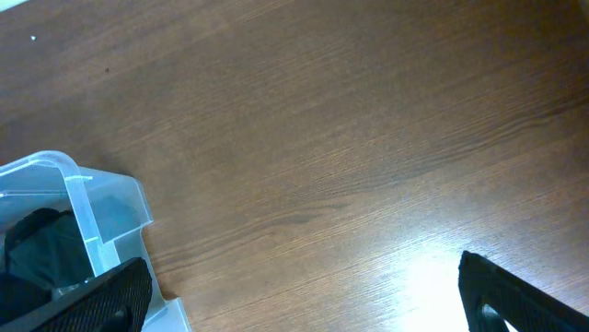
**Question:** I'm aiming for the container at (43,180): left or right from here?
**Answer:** Left, no doubt.

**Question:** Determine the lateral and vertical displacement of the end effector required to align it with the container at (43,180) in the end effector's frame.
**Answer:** Move 0.248 meters left and 0.065 meters down.

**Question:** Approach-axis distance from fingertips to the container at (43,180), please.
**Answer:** 0.188 meters along the approach axis.

